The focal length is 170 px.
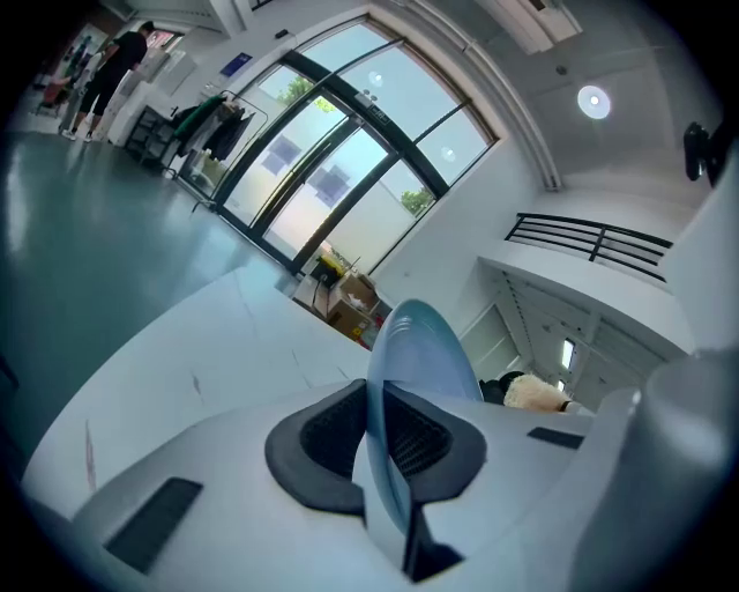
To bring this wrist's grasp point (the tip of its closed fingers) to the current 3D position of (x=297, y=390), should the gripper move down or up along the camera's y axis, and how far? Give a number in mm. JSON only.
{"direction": "down", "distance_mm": 100}

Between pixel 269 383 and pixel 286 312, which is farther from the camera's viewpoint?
pixel 286 312

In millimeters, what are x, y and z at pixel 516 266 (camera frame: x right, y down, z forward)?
(2089, -402, 2040)

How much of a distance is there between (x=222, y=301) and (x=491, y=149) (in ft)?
13.176

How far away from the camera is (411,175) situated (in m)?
2.350

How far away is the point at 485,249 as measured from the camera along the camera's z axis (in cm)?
268.3

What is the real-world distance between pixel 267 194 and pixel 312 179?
66.7cm

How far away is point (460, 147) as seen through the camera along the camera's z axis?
7.411 ft

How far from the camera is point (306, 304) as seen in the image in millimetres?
1587

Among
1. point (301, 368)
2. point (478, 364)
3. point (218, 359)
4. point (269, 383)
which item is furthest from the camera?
point (478, 364)

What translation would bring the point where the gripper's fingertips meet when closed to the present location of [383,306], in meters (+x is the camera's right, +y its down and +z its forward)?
(0.180, 0.112, 2.219)

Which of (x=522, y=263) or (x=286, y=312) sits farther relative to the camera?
(x=522, y=263)

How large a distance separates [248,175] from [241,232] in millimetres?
838

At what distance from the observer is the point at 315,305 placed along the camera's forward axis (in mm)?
1690

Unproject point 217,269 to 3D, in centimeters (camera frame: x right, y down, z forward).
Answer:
(-139.3, -22.7, 129.2)

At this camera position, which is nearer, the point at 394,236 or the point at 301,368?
the point at 301,368

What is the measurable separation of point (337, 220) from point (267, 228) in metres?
1.026

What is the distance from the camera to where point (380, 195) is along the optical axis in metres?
2.385

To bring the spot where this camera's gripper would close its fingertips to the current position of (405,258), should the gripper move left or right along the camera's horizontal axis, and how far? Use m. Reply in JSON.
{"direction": "right", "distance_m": 0.525}

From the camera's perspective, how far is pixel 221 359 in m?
0.184

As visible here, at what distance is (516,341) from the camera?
153.13 inches

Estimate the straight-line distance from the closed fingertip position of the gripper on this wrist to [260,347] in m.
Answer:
0.243

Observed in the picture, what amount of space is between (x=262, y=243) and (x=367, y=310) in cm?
180.5

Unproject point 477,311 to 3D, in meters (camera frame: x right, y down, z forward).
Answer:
(2.158, 0.340, 3.174)

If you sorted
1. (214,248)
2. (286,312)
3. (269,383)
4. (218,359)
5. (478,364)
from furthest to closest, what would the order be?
(478,364), (214,248), (286,312), (269,383), (218,359)

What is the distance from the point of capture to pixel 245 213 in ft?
6.739

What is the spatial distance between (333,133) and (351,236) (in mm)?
1535
